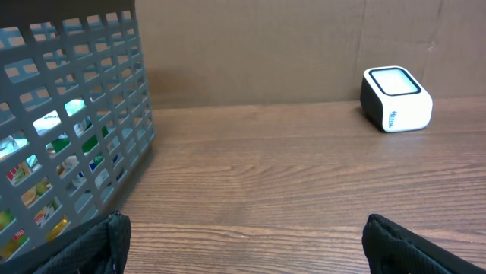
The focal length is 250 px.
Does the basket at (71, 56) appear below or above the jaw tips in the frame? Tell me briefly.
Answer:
The basket at (71, 56) appears above the jaw tips in the frame.
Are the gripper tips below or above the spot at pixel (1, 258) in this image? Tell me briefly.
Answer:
The gripper tips appear above the spot at pixel (1, 258) in the image.
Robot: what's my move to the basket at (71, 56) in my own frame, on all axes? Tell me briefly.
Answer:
It needs 163 mm to the left, 39 mm up and 170 mm forward.
